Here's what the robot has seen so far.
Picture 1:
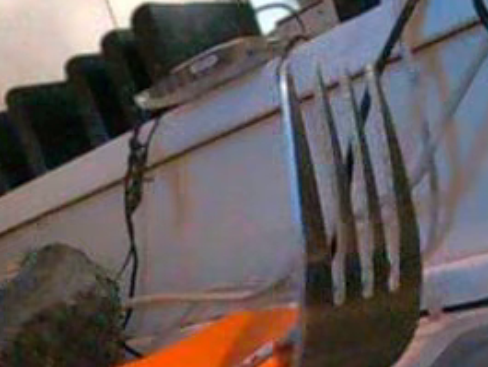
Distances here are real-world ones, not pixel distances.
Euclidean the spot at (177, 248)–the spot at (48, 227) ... 20 cm
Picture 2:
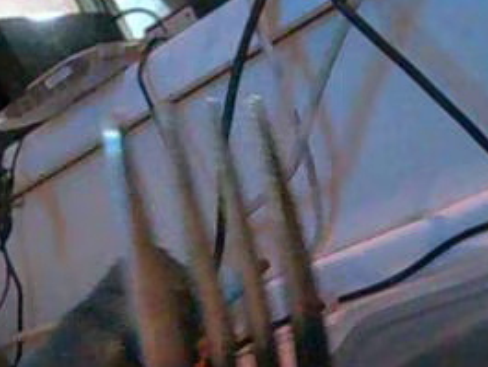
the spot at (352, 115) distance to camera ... 53 cm
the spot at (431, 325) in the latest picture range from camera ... 43 cm
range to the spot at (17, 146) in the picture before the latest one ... 90 cm
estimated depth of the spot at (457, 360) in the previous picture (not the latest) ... 45 cm
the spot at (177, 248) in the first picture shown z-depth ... 72 cm
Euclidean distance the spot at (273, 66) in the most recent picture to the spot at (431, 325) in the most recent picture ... 21 cm
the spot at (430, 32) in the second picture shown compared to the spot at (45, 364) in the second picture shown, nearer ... The spot at (45, 364) in the second picture shown
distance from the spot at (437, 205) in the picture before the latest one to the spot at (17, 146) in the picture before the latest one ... 55 cm
